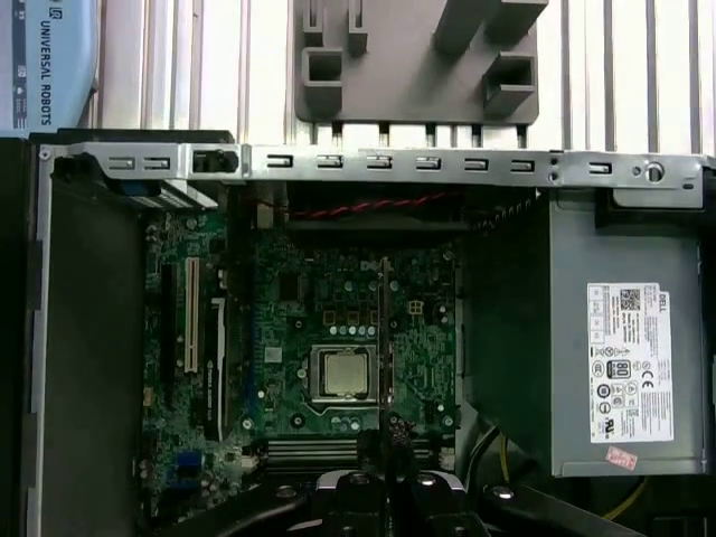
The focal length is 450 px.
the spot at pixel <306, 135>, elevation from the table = 0.0 in
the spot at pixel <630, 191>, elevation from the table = 6.6 in
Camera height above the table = 14.4 in
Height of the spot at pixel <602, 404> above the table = 6.1 in
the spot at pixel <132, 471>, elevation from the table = 1.3 in
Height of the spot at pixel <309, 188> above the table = 6.3 in
